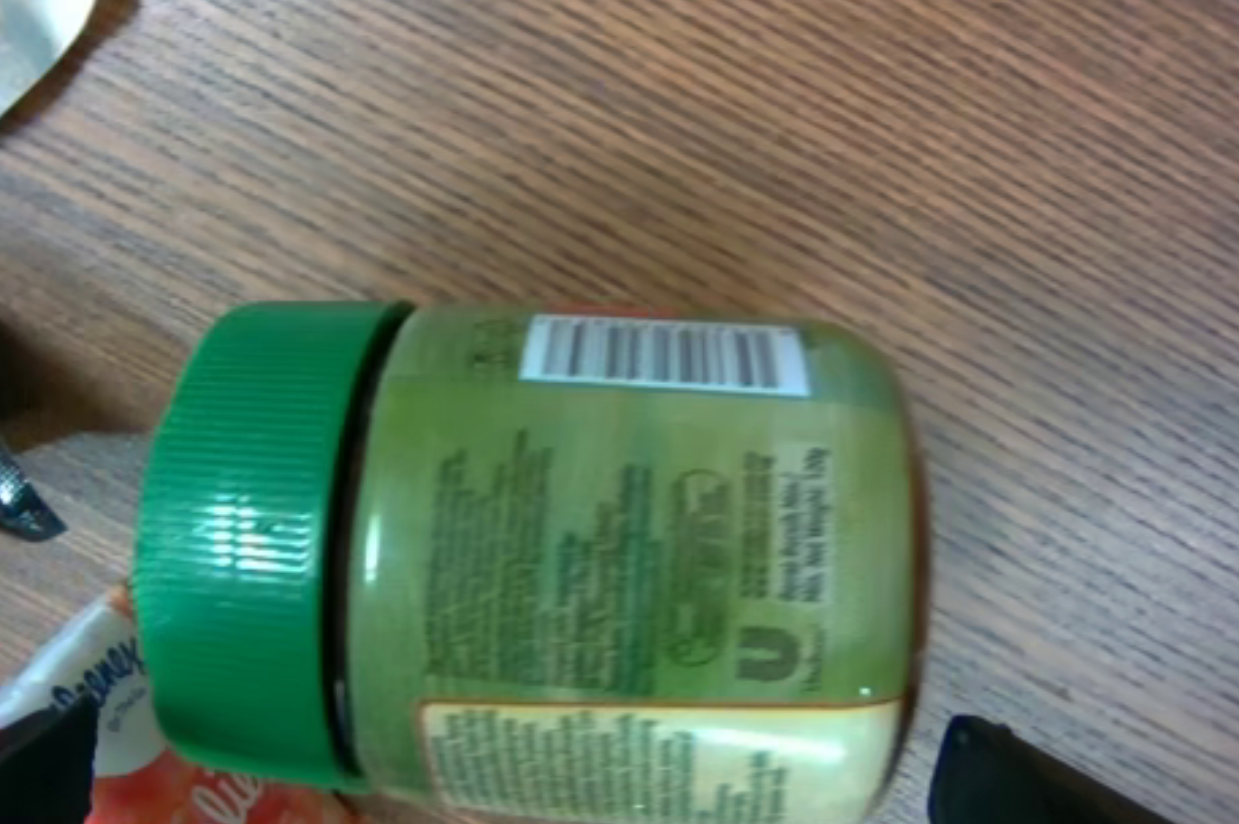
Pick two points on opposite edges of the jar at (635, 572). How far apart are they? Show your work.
Actual size ≈ 7.5 cm
Edge pixels: (138, 548), (915, 586)
Apparent size = √((915 − 138)² + (586 − 548)²) = 778 px
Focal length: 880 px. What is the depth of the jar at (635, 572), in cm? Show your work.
Depth = focal length × actual size ÷ apparent size = 880 × 7.5 ÷ 778 = 8.5 cm
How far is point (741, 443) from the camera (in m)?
0.082
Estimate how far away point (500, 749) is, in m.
0.087
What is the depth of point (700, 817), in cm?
9.0
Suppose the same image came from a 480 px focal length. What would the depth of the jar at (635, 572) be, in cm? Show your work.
Depth = focal length × actual size ÷ apparent size = 480 × 7.5 ÷ 778 = 4.6 cm
